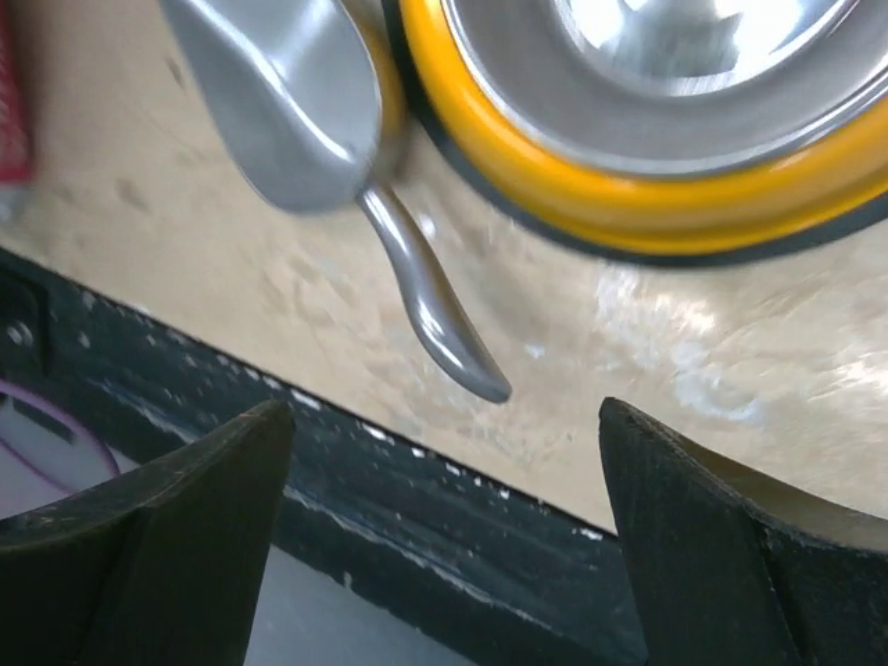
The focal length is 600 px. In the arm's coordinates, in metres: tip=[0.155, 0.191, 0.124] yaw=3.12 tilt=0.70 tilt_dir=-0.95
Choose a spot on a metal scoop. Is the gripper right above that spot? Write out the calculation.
Metal scoop: at (290, 63)
Where the gripper would land: (569, 338)
Error right in the image ≈ -0.123 m
Error up in the image ≈ 0.110 m
Image right, in the arm's axes = (cos(yaw), sin(yaw)) = (cos(3.12), sin(3.12)) = (-1.000, 0.022)
Image up, in the arm's axes = (-sin(yaw), cos(yaw)) = (-0.022, -1.000)
Move = error right × image right + error up × image up = -0.123 × (-1.000, 0.022) + 0.110 × (-0.022, -1.000) = (0.121, -0.113) m
Target = tip + move = (0.155, 0.191) + (0.121, -0.113) = (0.276, 0.078) m
Length of the move = √(0.121² + (-0.113)²) = 0.166 m
Lined up (within 0.02 m)? 0.166 ≥ 0.02, so no
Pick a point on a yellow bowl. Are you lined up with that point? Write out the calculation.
Yellow bowl: at (727, 211)
Where the gripper would land: (569, 338)
Error right in the image ≈ 0.055 m
Error up in the image ≈ 0.054 m
Image right, in the arm's axes = (cos(yaw), sin(yaw)) = (cos(3.12), sin(3.12)) = (-1.000, 0.022)
Image up, in the arm's axes = (-sin(yaw), cos(yaw)) = (-0.022, -1.000)
Move = error right × image right + error up × image up = 0.055 × (-1.000, 0.022) + 0.054 × (-0.022, -1.000) = (-0.056, -0.053) m
Target = tip + move = (0.155, 0.191) + (-0.056, -0.053) = (0.099, 0.138) m
Length of the move = √((-0.056)² + (-0.053)²) = 0.077 m
Lined up (within 0.02 m)? 0.077 ≥ 0.02, so no
